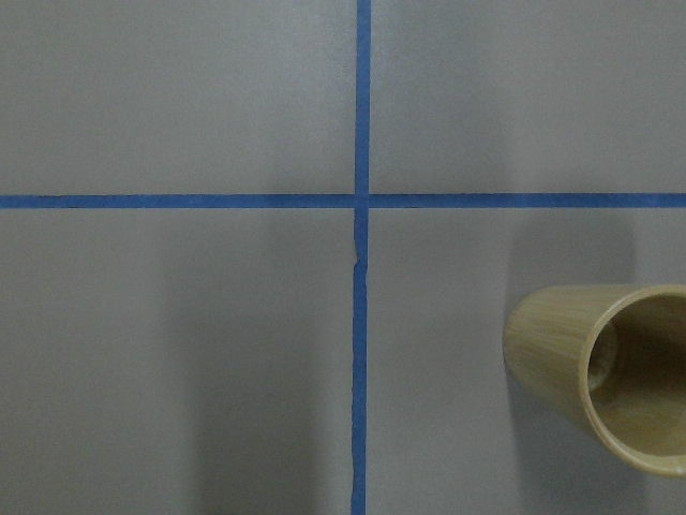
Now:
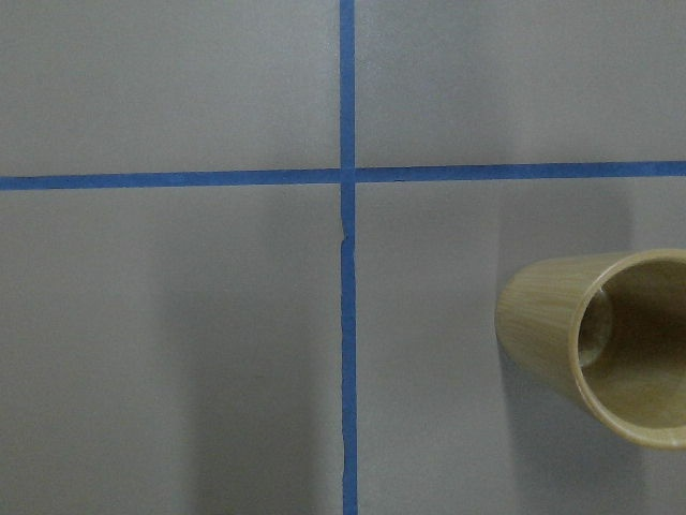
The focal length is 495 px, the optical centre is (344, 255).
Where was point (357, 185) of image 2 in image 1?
[370, 210]
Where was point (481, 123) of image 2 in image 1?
[491, 153]
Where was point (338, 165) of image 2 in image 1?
[352, 191]
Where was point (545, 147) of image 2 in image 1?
[552, 177]
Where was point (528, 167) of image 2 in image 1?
[536, 197]
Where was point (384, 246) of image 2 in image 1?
[395, 270]
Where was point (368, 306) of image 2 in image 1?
[379, 328]
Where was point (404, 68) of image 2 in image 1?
[417, 98]
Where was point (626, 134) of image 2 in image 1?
[630, 167]
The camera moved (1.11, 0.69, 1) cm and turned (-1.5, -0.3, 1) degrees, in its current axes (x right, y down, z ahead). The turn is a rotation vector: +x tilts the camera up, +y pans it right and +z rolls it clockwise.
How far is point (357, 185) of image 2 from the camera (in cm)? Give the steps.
In image 1: (370, 210)
Lens distortion: small
Without the rotation = (370, 210) rotated by (1.5, 0.3, -1) degrees = (372, 196)
Disparity in x = 372 - 357 = 15 px
Pixels from centre = 372 - 344 = 28 px
Depth = (focal length × move right - pixels from centre × move ahead) / disparity = (495 × 1.11 - 28 × 1) / 15 = (549.45 - 28) / 15 = 521.45 / 15 = 34.8 cm
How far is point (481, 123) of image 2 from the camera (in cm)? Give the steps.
In image 1: (491, 153)
Lens distortion: small
Without the rotation = (491, 153) rotated by (1.5, 0.3, -1) degrees = (493, 137)
Disparity in y = 137 - 123 = 14 px
Pixels from centre = 137 - 255 = -118 px
Depth = (focal length × move down - pixels from centre × move ahead) / disparity = (495 × 0.69 - (-118) × 1) / 14 = (341.55 - (-118)) / 14 = 459.55 / 14 = 32.8 cm
